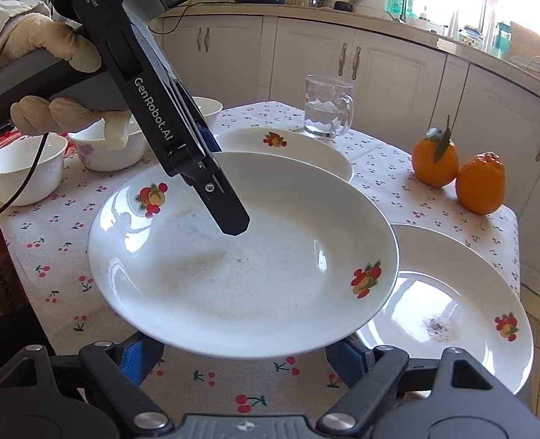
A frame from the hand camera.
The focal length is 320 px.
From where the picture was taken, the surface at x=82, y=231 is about 0.264 metres away.
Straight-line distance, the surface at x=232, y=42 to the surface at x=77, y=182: 1.404 metres.
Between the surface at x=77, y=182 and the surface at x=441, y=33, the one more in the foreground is the surface at x=77, y=182.
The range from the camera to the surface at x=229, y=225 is 0.160 metres.
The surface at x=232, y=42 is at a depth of 1.442 metres.
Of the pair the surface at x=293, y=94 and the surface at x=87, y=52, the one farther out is the surface at x=293, y=94.
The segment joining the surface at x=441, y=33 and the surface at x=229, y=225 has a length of 1.628 metres.
